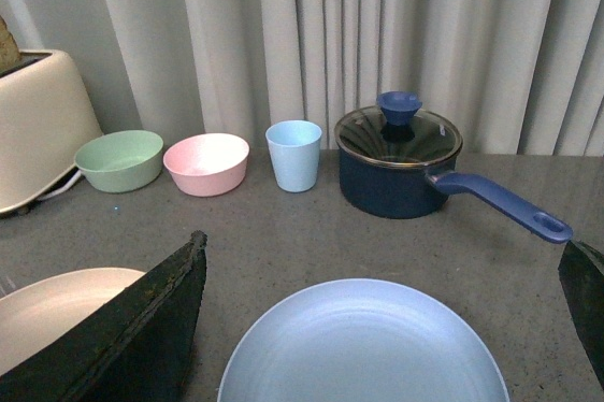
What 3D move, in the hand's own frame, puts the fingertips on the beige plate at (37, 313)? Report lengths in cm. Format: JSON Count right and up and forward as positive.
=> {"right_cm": -29.9, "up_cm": -25.9, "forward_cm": 19.6}
